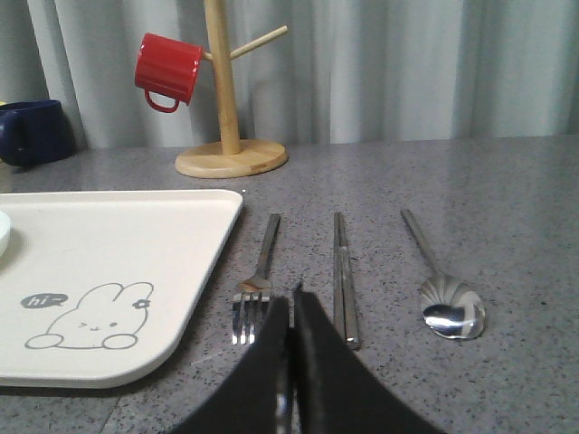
distance from the surface at (x=416, y=331) to the surface at (x=279, y=61) is roughly 463mm
The depth of the surface at (x=416, y=331) is 263mm.
As the crow flies, the surface at (x=241, y=346) to the surface at (x=17, y=393) is 117mm.
In terms of distance to the camera, between the surface at (x=17, y=393) and the surface at (x=279, y=61) the larger belongs to the surface at (x=279, y=61).
Judging by eye, the surface at (x=261, y=255) is 350mm from the camera.
The actual distance between the surface at (x=466, y=306) and the surface at (x=59, y=355) is close to 238mm.
The surface at (x=59, y=355) lies at roughly 257mm from the camera.
The surface at (x=466, y=306) appears at a camera distance of 266mm.
